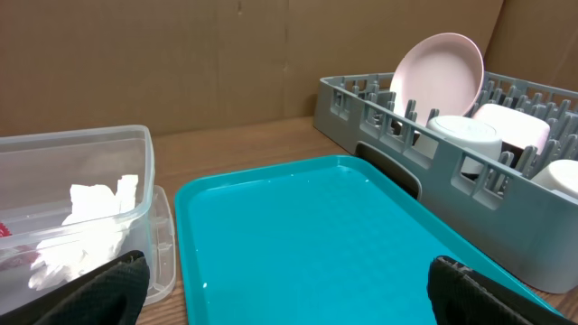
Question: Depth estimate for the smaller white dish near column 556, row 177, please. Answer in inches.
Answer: 11.3 inches

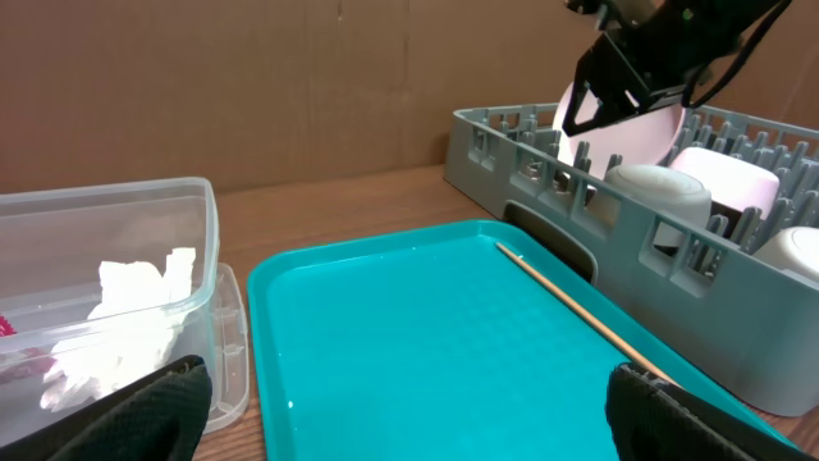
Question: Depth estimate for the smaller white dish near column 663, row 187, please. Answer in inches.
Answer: 16.2 inches

